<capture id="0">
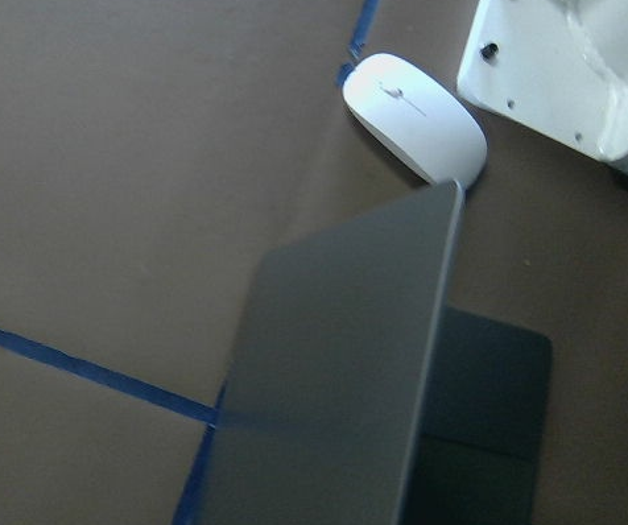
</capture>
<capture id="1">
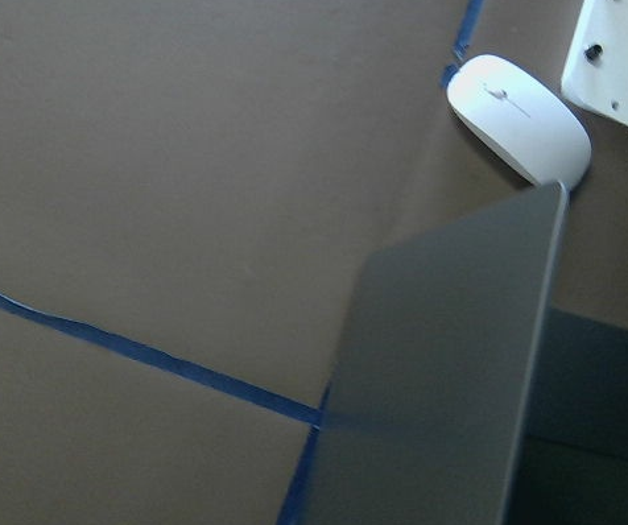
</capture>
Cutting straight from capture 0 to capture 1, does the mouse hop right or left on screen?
right

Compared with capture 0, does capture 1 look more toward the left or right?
left

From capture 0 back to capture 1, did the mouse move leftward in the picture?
no

